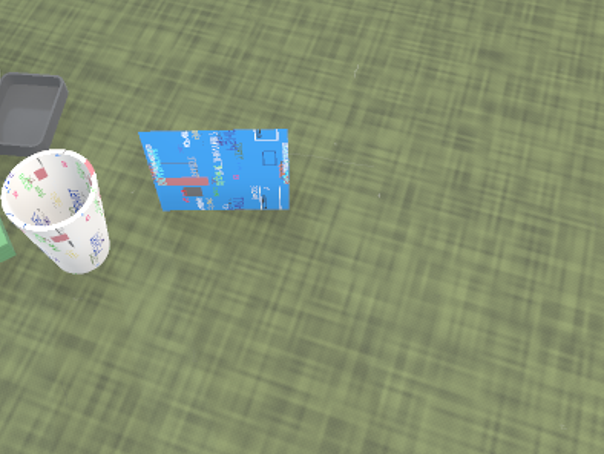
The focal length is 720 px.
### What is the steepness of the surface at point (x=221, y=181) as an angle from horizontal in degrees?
90

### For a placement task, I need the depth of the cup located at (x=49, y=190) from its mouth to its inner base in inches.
2.6

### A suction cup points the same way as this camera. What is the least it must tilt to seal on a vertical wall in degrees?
61

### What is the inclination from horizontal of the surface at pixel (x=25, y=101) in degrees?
0

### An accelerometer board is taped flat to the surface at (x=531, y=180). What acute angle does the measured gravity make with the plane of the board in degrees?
90

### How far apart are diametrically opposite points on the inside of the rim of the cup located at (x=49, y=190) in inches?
1.9

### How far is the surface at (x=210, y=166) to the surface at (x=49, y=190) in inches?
4.0

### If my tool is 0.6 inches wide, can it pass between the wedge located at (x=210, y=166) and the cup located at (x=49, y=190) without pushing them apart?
yes

